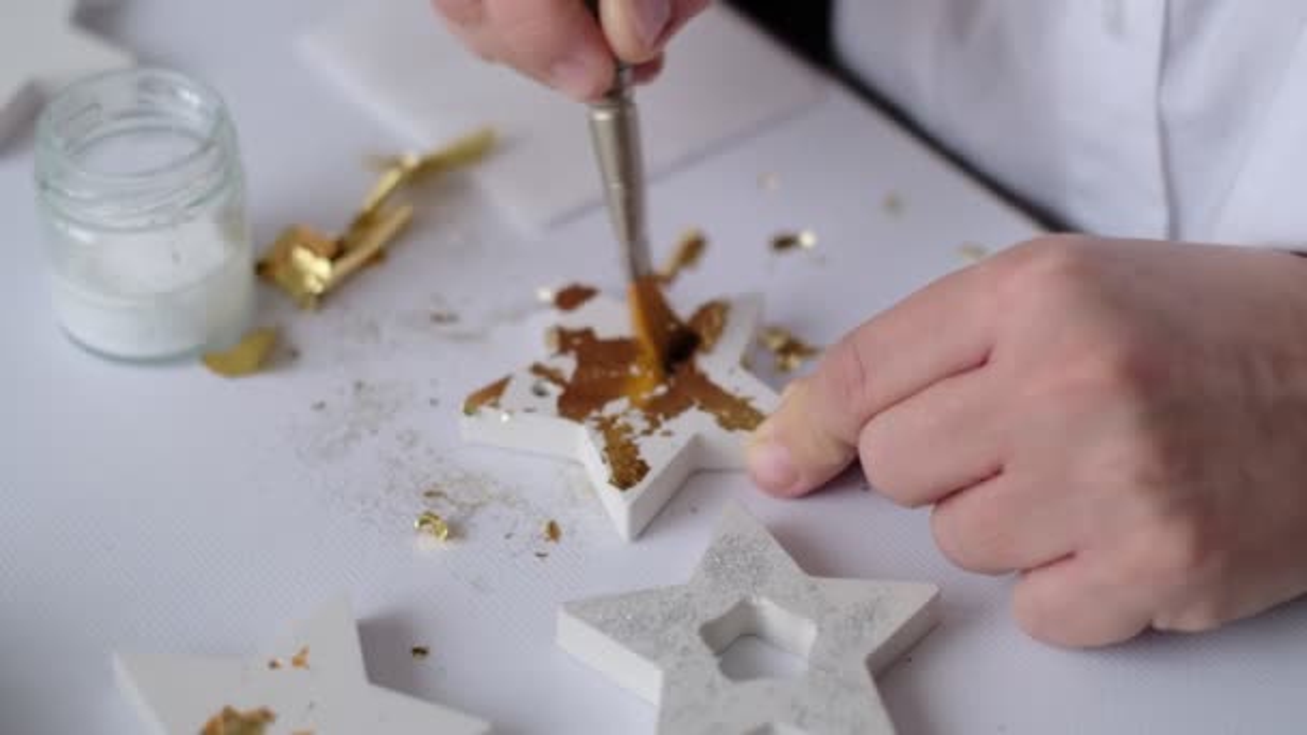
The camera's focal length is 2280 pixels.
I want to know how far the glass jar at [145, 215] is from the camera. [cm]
59.2 centimetres
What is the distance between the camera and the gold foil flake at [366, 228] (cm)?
63.9 centimetres
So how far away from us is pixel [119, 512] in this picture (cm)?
56.2 centimetres
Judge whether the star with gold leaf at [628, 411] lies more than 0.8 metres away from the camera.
no
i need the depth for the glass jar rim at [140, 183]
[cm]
58.7 centimetres
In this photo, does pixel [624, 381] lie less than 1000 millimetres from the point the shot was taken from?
yes
